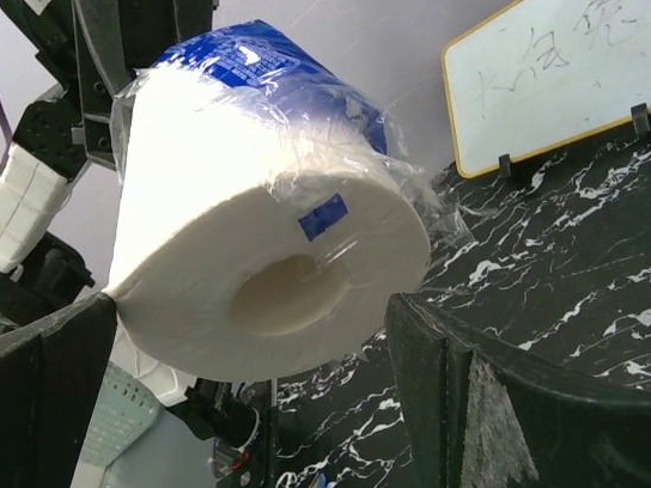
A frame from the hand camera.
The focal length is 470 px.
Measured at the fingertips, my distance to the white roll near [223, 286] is 10 mm.
